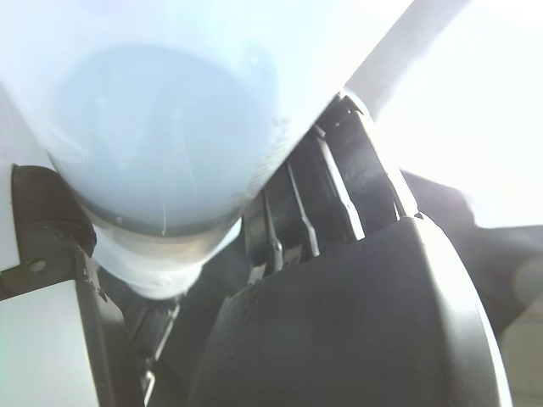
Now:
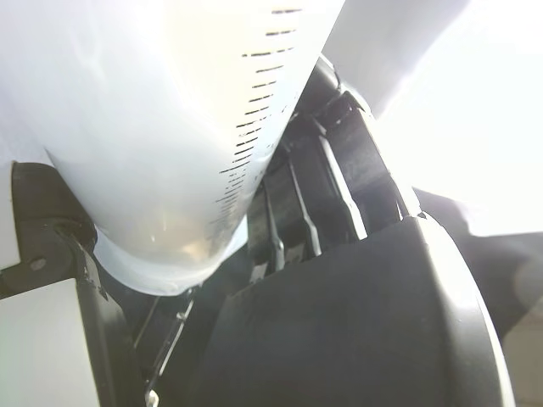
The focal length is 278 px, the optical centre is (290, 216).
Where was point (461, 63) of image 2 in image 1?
[473, 49]
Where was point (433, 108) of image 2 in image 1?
[443, 95]
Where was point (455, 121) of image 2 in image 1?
[465, 110]
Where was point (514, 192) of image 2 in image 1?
[522, 185]
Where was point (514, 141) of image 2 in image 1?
[525, 131]
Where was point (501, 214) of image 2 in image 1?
[507, 206]
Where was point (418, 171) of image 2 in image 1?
[425, 161]
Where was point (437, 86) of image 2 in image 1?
[448, 72]
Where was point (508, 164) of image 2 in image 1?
[517, 156]
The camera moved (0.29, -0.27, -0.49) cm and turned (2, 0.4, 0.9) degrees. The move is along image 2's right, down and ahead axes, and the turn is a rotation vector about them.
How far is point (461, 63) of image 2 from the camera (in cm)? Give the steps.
Match in image 1: (473, 49)
Lens distortion: small
Without the rotation = (473, 49) rotated by (-2, -0.4, -0.9) degrees = (464, 60)
Shift in x = 464 − 461 = 3 px, too small to triangulate
Depth ≈ 40.2 cm
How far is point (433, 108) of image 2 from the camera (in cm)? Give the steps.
Match in image 1: (443, 95)
Lens distortion: small
Without the rotation = (443, 95) rotated by (-2, -0.4, -0.9) degrees = (436, 104)
Shift in y = 104 − 108 = -4 px, too small to triangulate
Depth ≈ 46.2 cm
